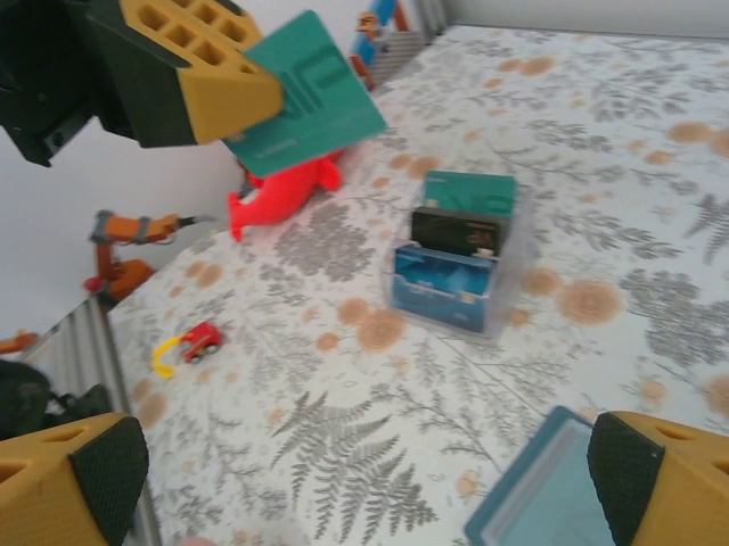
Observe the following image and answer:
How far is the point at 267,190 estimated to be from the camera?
56.2cm

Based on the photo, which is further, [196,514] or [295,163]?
[196,514]

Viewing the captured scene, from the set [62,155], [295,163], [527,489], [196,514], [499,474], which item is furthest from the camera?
[62,155]

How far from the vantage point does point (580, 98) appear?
0.49 m

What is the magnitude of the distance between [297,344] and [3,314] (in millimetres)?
490

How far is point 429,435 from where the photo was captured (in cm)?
33.0

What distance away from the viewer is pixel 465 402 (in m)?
0.33

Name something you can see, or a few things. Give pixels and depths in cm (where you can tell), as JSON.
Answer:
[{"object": "clear card box", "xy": [456, 282]}, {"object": "teal credit card", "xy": [305, 89], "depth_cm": 18.2}]

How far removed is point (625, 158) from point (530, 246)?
0.14 meters

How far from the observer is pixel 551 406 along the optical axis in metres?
0.31

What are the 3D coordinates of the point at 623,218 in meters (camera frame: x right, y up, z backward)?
(0.216, 0.044, -0.373)

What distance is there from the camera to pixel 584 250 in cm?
37.0

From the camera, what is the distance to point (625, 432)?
0.08 m

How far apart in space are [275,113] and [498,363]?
24.8 centimetres

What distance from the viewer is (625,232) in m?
0.36

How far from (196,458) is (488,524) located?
0.27m

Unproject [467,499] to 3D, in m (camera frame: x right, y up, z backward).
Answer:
(0.067, -0.149, -0.292)

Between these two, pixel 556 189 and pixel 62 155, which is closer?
pixel 556 189
